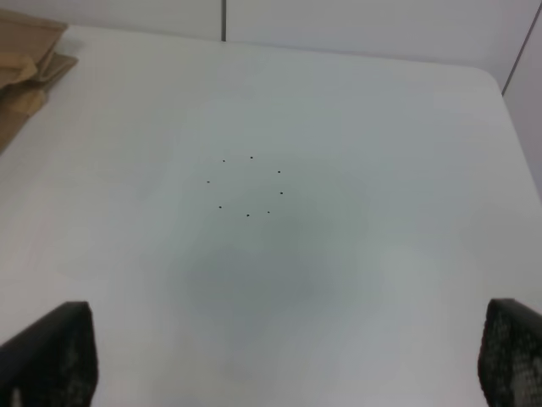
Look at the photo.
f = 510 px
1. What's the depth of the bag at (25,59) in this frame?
59 cm
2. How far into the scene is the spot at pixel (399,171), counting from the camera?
55 cm
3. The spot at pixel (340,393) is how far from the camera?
39 cm
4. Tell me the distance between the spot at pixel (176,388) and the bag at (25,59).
42 cm
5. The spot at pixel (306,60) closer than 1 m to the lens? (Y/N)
Y
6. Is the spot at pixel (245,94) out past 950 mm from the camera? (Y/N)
N
